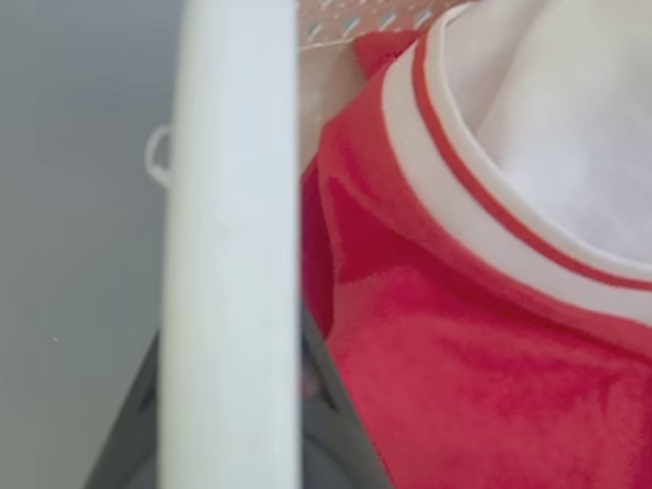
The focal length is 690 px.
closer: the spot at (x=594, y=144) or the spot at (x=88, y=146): the spot at (x=594, y=144)
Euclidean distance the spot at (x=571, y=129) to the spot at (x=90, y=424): 24.2 cm
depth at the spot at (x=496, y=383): 14.3 cm
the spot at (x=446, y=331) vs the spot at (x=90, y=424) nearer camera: the spot at (x=446, y=331)
